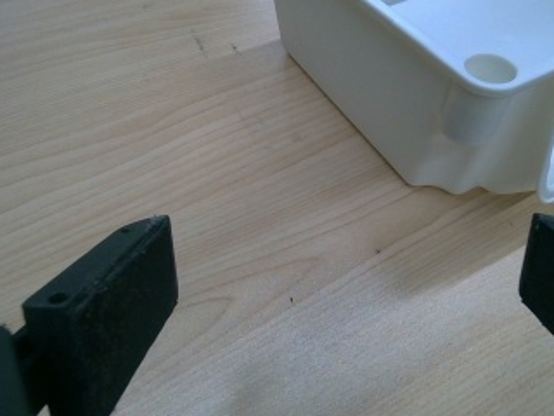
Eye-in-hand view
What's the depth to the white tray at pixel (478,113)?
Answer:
roughly 11.7 cm
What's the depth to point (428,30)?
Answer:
roughly 26.4 cm
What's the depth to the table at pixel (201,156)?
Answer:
roughly 21.4 cm
